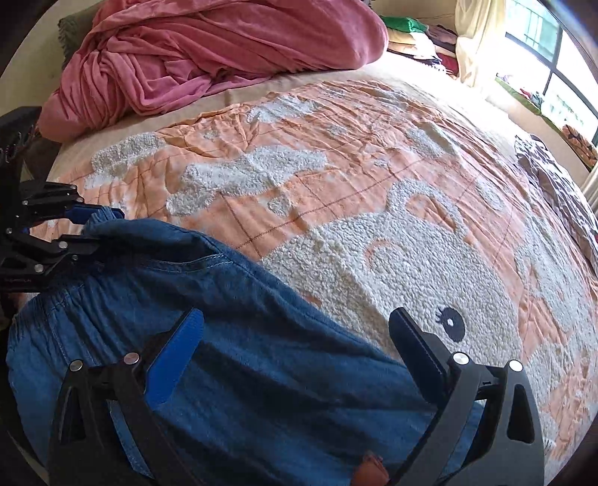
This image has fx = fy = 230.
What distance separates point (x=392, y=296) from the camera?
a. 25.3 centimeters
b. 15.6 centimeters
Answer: b
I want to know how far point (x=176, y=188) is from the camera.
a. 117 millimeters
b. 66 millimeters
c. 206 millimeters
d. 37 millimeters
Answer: c
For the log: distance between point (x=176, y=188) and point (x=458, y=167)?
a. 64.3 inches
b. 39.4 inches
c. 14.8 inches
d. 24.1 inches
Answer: c
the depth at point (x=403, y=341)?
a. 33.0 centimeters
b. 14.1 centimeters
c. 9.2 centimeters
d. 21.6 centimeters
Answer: c
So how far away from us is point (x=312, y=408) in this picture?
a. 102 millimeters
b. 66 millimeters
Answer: a
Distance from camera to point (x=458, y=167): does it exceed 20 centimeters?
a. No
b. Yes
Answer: b
